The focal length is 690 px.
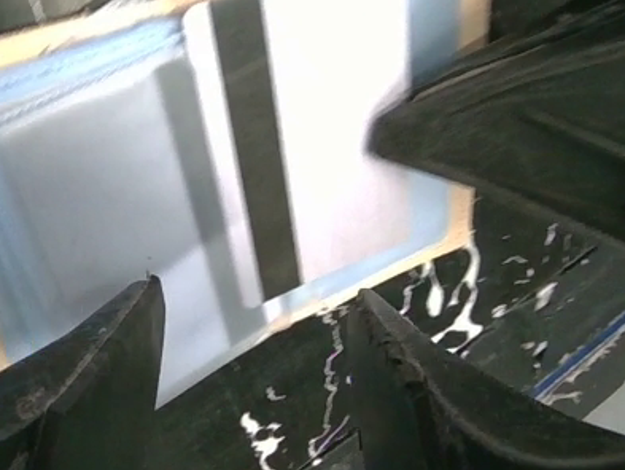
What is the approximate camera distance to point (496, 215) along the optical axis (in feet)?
0.83

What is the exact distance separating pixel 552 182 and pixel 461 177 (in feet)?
0.07

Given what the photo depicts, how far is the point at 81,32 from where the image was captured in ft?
0.45

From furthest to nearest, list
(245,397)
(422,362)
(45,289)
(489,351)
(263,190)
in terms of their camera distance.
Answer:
(489,351), (245,397), (263,190), (45,289), (422,362)

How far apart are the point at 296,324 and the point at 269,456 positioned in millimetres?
56

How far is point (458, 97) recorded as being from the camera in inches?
6.57

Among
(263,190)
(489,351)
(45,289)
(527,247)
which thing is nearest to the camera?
(45,289)

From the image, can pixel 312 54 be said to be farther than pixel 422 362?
Yes

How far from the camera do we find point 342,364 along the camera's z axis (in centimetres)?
24.2

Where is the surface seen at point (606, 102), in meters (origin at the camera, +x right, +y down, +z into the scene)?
(0.067, -0.030, 0.160)

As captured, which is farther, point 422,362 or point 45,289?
point 45,289

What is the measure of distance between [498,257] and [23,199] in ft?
0.59

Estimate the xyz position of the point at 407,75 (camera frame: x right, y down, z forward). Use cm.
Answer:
(2.6, -4.3, 18.9)

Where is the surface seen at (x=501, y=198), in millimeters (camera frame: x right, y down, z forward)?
(48, -9, 178)

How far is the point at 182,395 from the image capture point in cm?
20.4

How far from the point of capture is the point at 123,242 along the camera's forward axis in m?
0.16

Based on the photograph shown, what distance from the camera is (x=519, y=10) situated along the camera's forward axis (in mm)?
210

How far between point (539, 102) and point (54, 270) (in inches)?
4.68

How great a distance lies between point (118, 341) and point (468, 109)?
10.4 cm

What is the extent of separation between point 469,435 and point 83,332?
0.07 m

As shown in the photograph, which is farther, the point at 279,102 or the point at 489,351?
the point at 489,351

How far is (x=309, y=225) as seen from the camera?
0.639 feet

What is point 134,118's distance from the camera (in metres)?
0.15
